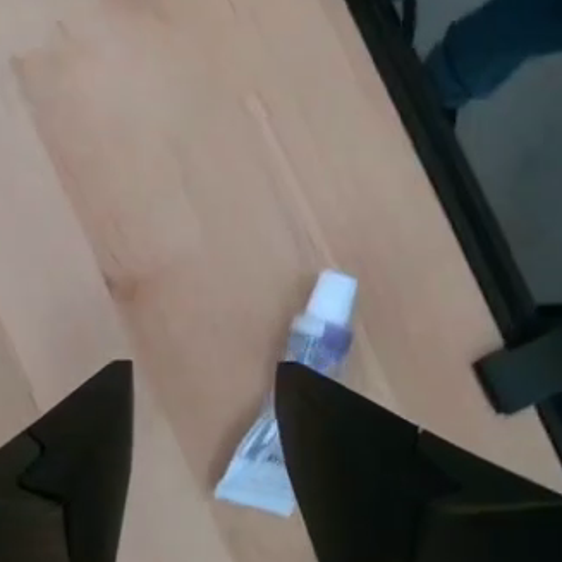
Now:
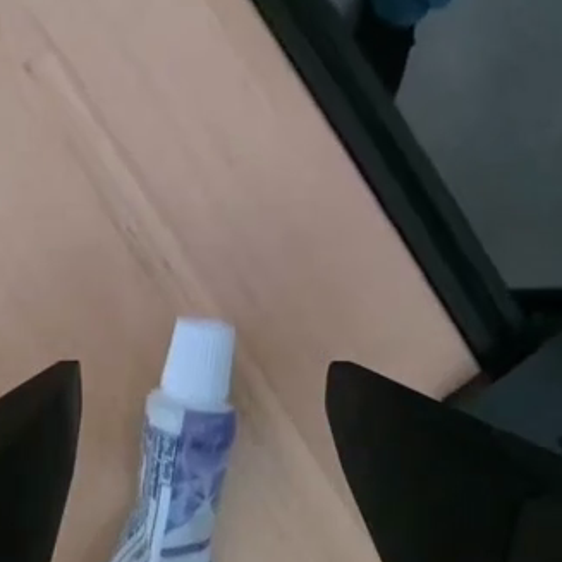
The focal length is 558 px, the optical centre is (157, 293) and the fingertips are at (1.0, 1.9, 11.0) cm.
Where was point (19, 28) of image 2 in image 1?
[239, 80]
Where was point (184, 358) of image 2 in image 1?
[326, 294]
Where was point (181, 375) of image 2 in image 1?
[323, 303]
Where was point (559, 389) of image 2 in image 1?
[552, 365]
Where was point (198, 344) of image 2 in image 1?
[337, 285]
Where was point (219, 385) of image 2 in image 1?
[345, 312]
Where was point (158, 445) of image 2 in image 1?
[305, 343]
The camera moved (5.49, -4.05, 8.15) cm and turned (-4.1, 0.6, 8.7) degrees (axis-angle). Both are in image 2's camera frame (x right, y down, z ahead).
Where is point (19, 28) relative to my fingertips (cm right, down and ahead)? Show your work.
In image 1: (239, 80)
Lens distortion: small
With the camera's turn undone = (239, 80) rotated by (4.1, -0.6, -8.7) degrees = (198, 23)
Shift in x = 198 - 19 = 179 px
Pixels from centre = 198 - 157 = 41 px
Depth = (focal length * move right - pixels from centre * move ahead) / shift = (558 * 5.49 - 41 * 8.15) / 179 = (3063.42 - 334.15) / 179 = 2729.27 / 179 = 15.2 cm
Right of the camera = (x - centre x) * depth / focal length = (19 - 157) * 15.2 / 558 = -3.8 cm
Down from the camera = (y - centre y) * depth / focal length = (28 - 293) * 15.2 / 558 = -7.2 cm
Offset = (right, down, depth) - fingertips = (-3.8, -7.2, 15.2) - (1.0, 1.9, 11.0) = (-4.8, -9.1, 4.2) cm
Would closing now pinch that exact spot? no
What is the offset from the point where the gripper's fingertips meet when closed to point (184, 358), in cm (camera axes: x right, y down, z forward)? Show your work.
In image 1: (326, 294)
Lens distortion: small
With the camera's turn undone = (326, 294) rotated by (4.1, -0.6, -8.7) degrees = (316, 229)
Shift in x = 316 - 184 = 132 px
Pixels from centre = 316 - 157 = 159 px
Depth = (focal length * move right - pixels from centre * move ahead) / shift = (558 * 5.49 - 159 * 8.15) / 132 = (3063.42 - 1295.85) / 132 = 1767.57 / 132 = 13.4 cm
Right of the camera = (x - centre x) * depth / focal length = (184 - 157) * 13.4 / 558 = 0.6 cm
Down from the camera = (y - centre y) * depth / focal length = (358 - 293) * 13.4 / 558 = 1.6 cm
Offset = (right, down, depth) - fingertips = (0.6, 1.6, 13.4) - (1.0, 1.9, 11.0) = (-0.4, -0.3, 2.4) cm
Would closing now pinch that exact spot? no
